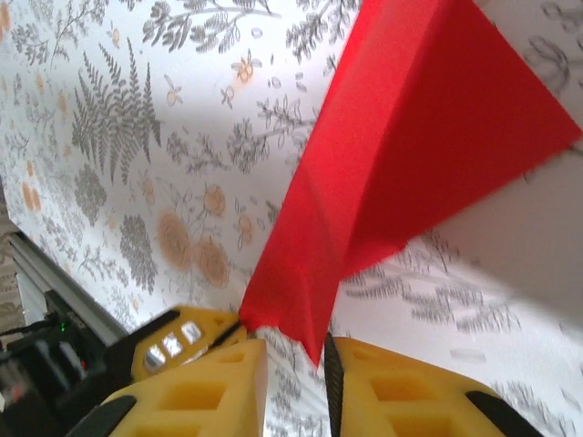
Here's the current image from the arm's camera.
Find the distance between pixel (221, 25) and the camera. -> about 16.5 cm
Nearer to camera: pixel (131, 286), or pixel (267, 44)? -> pixel (267, 44)
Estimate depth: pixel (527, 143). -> about 9.5 cm
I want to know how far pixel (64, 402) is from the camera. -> about 13.1 cm
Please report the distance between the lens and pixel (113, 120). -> about 25.8 cm
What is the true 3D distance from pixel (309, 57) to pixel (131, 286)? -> about 24.4 cm
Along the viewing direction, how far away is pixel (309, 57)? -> about 13.7 cm
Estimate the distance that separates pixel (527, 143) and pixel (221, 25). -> about 13.8 cm
